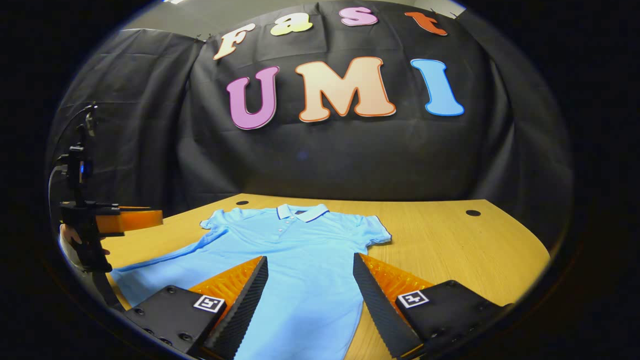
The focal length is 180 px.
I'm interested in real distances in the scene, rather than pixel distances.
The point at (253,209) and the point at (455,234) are 62.3 cm apart.
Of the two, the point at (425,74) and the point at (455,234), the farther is the point at (425,74).
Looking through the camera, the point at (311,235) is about 40.3 cm away.
